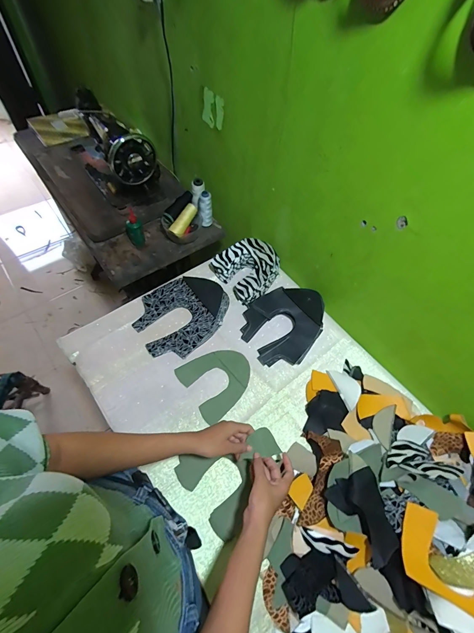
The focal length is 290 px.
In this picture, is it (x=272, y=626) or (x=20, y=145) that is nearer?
(x=272, y=626)

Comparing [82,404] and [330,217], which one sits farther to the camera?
[82,404]

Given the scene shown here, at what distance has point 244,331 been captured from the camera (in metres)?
0.76

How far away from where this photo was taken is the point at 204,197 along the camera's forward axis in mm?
869

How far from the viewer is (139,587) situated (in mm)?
237

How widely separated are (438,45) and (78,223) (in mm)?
921

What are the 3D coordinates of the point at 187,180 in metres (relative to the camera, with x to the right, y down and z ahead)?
(-0.178, -0.484, 1.029)

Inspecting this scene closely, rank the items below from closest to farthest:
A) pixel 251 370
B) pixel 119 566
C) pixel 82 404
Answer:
pixel 119 566 < pixel 251 370 < pixel 82 404

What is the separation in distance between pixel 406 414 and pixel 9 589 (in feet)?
2.34

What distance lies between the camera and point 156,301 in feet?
2.45

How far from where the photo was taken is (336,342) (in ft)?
2.52

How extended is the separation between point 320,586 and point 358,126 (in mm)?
772

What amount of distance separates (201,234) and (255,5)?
518 mm

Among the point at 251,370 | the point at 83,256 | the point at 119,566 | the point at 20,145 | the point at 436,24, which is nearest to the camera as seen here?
the point at 119,566

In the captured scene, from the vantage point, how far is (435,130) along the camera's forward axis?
409 mm

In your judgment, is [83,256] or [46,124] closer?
[46,124]

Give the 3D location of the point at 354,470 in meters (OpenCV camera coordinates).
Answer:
(0.231, 0.304, 0.569)

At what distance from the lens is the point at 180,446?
47.2 cm

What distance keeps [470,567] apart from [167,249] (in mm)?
952

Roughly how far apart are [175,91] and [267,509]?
1.03m

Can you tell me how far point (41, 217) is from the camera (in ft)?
6.12

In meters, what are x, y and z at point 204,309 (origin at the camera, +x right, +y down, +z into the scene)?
(-0.082, -0.018, 0.734)

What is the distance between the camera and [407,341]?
622 millimetres
